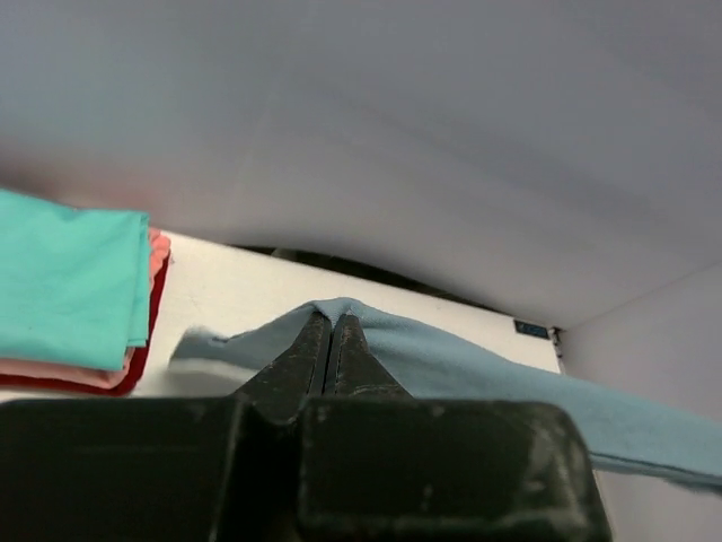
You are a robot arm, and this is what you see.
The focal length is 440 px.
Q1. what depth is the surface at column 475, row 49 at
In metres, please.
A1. 0.473

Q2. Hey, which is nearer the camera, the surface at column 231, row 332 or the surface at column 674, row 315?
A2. surface at column 231, row 332

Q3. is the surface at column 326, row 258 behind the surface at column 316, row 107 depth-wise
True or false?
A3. true

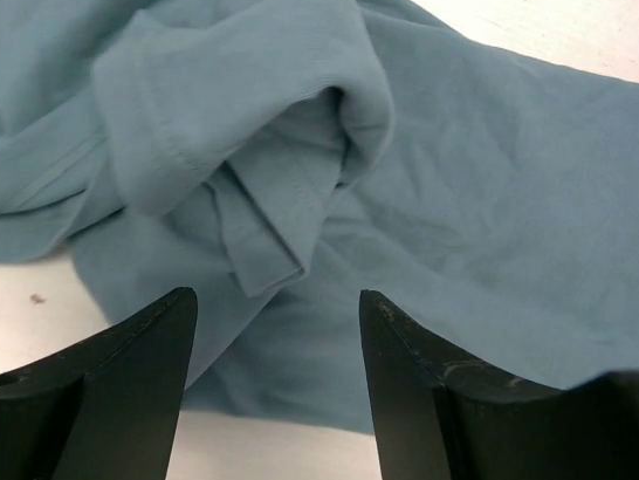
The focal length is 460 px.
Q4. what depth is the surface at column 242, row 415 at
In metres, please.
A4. 0.232

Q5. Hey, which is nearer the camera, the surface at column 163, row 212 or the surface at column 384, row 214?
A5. surface at column 163, row 212

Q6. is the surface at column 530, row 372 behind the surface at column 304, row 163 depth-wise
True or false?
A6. true

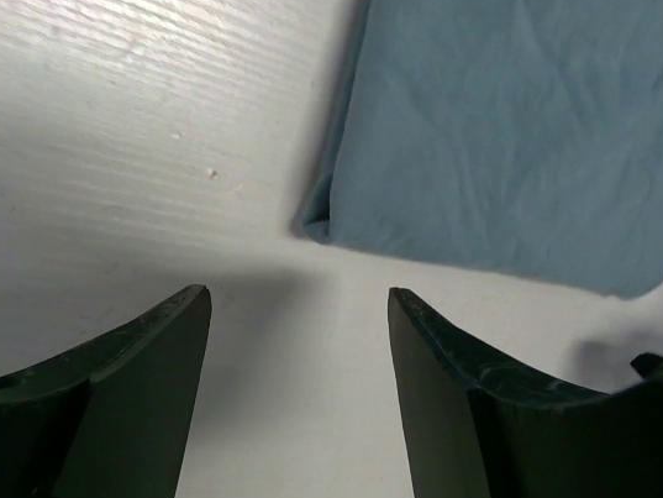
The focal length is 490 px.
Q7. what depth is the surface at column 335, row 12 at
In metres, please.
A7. 0.161

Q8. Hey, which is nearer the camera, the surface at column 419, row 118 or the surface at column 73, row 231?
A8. surface at column 73, row 231

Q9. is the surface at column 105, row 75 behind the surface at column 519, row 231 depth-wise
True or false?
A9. false

